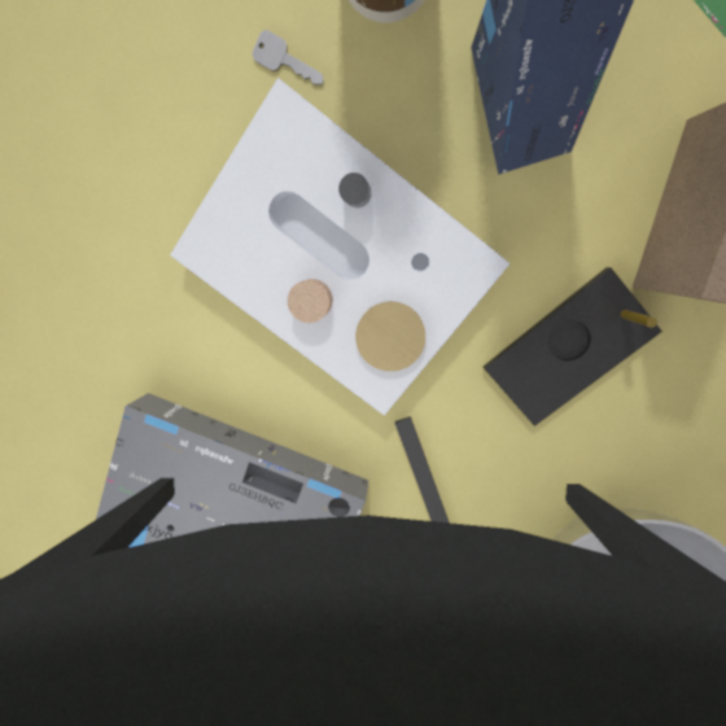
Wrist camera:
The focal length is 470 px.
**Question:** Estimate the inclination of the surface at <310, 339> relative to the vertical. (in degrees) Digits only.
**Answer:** 90

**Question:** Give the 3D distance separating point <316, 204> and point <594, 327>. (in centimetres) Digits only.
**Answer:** 23

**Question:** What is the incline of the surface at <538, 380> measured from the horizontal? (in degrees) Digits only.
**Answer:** 0

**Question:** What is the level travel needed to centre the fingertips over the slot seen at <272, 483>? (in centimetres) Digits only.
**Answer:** 16

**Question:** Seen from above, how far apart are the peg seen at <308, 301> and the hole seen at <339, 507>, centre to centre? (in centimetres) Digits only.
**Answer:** 17

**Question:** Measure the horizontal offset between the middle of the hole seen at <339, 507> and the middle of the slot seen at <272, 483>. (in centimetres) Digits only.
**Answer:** 6

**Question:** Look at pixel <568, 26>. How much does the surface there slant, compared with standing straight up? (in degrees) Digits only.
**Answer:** 23

